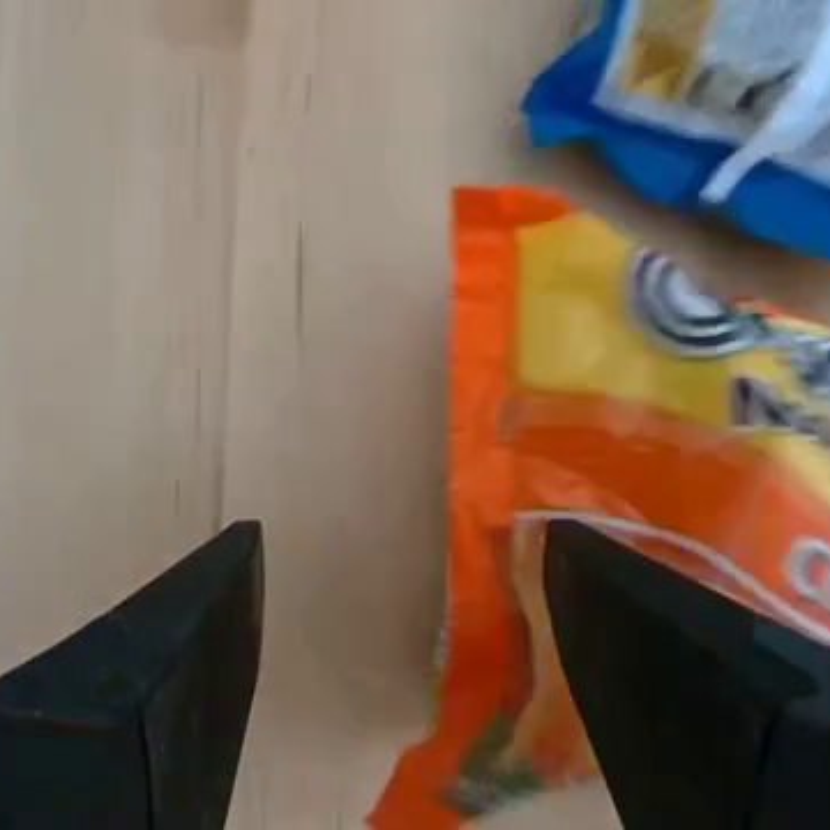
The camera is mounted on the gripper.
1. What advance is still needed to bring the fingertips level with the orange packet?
8 mm
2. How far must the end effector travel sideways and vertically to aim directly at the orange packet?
Right by 48 mm, then up by 4 mm
